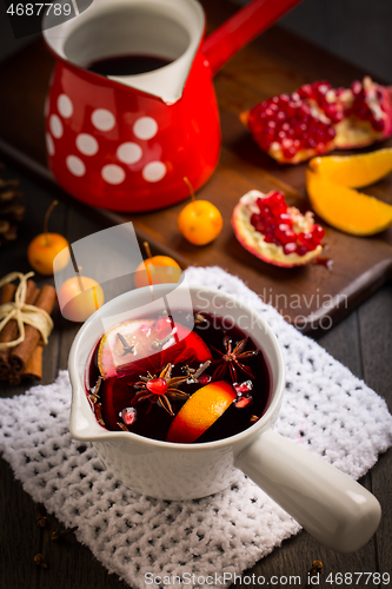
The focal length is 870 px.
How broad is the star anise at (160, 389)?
approximately 3.0 cm

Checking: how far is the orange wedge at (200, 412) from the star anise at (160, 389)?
approximately 2.6 cm

